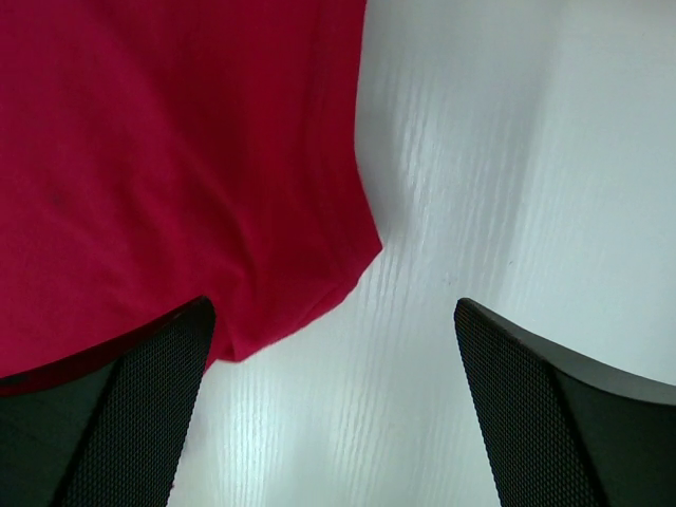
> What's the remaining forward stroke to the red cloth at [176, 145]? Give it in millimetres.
54mm
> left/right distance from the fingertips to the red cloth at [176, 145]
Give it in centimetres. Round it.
6cm to the left
